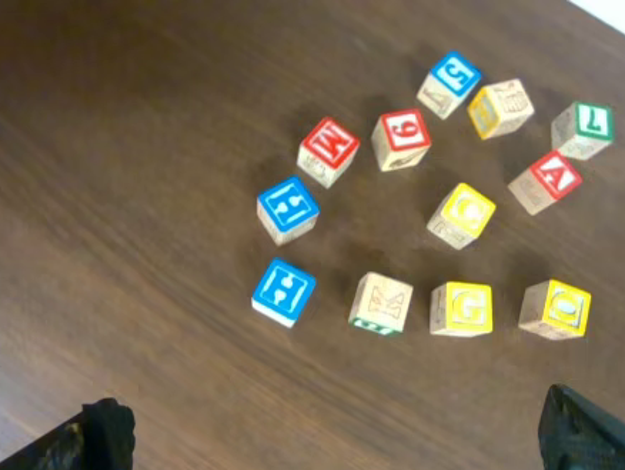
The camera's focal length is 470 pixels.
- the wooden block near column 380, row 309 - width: 3.3 cm
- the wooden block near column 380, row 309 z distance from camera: 28.7 cm
